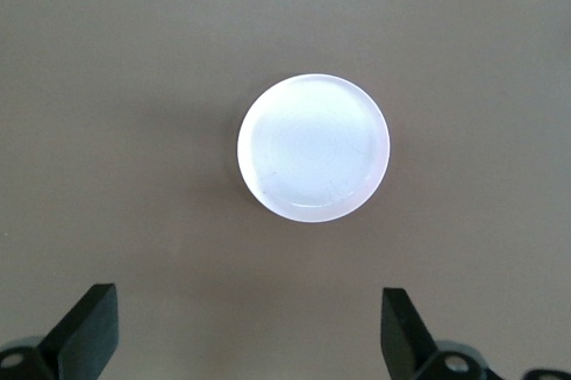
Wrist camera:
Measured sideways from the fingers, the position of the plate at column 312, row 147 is 51 millimeters right.
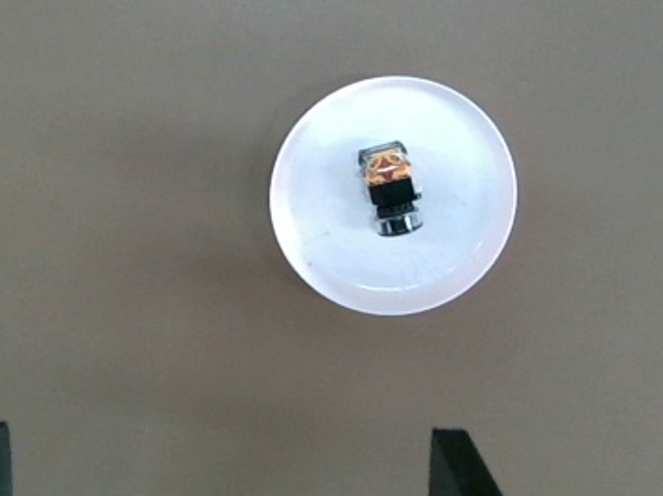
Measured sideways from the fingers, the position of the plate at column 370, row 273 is 91 millimeters right.
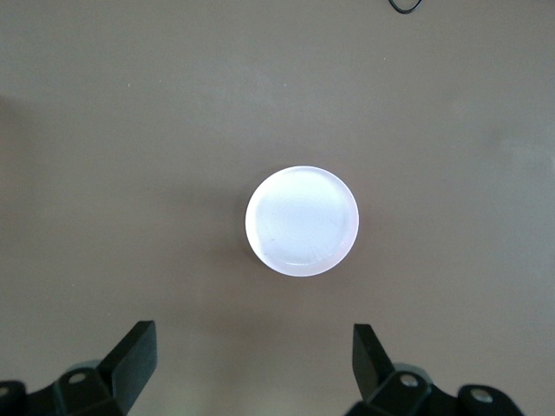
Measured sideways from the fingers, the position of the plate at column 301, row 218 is 51 millimeters right.
